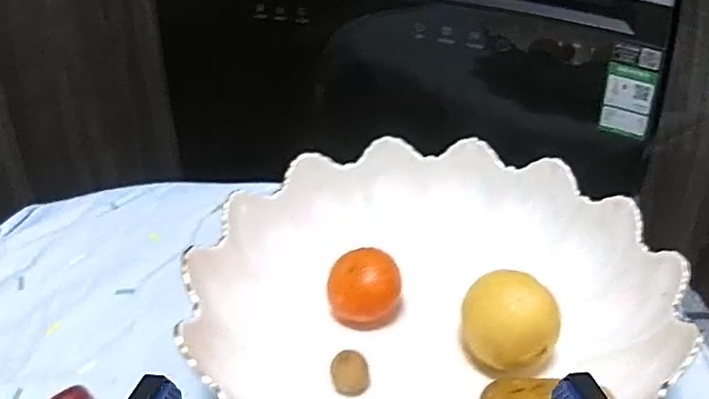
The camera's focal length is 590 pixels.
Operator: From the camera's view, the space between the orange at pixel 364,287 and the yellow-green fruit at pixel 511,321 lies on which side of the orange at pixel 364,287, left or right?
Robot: Right.
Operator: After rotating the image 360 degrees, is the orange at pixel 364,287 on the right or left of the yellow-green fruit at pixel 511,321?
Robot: Left.
